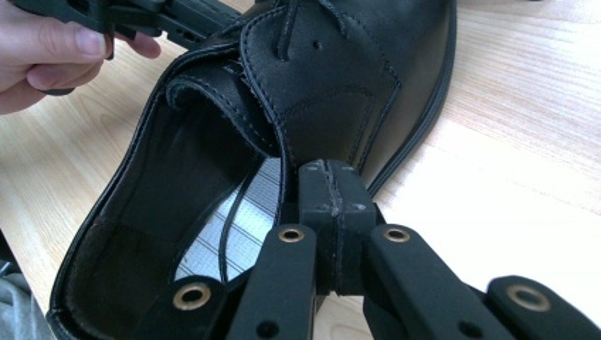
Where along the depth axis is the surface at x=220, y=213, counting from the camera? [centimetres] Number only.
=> 19.6
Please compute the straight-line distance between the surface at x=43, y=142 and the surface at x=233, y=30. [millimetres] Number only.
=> 277
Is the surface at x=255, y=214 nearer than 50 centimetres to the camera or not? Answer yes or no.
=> yes
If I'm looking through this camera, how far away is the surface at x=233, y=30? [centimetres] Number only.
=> 11.7
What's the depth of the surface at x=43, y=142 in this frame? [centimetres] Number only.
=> 28.8
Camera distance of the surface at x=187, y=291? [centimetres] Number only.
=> 5.7
